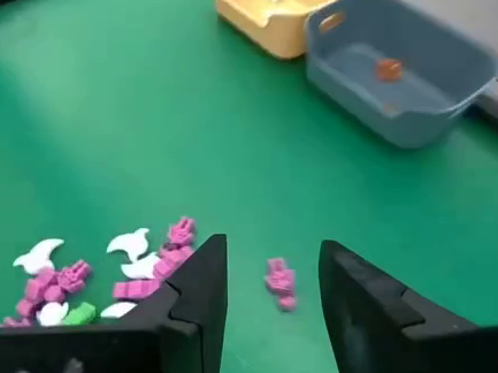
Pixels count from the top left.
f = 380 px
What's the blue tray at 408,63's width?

about 11.2 centimeters

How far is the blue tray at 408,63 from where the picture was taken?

about 34.8 centimeters

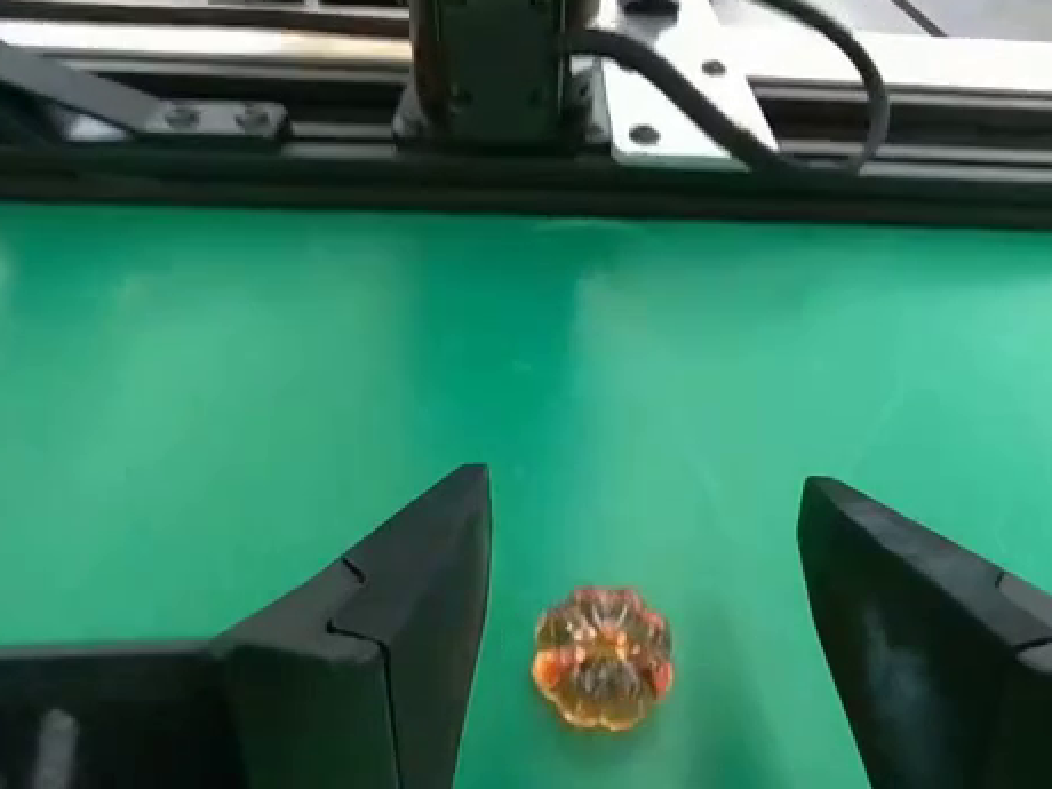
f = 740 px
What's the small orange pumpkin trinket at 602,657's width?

about 2.3 centimeters

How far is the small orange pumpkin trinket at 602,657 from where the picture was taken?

about 11.8 centimeters

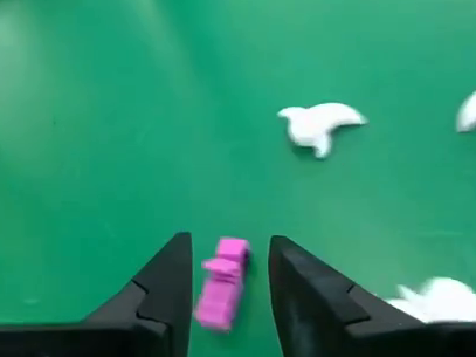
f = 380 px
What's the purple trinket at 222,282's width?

about 1.4 centimeters

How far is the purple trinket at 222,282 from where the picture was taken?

about 13.8 centimeters

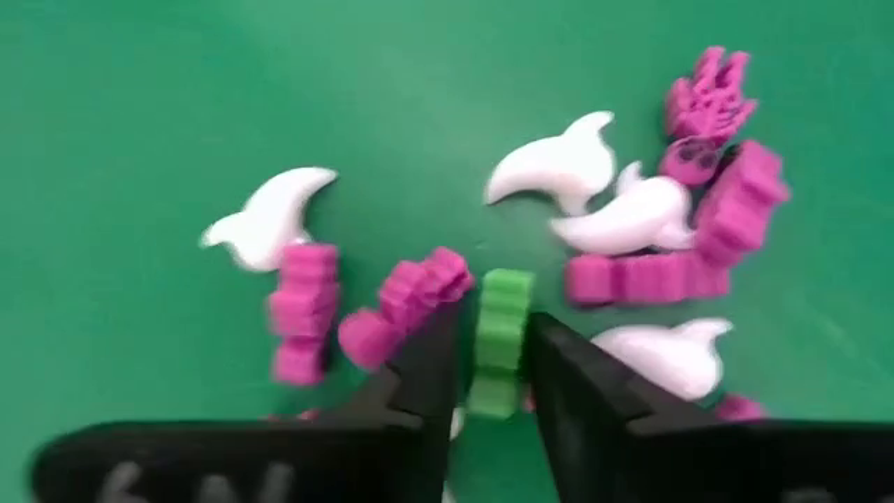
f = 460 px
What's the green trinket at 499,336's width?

about 1.0 centimeters

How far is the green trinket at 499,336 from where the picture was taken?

about 9.7 centimeters

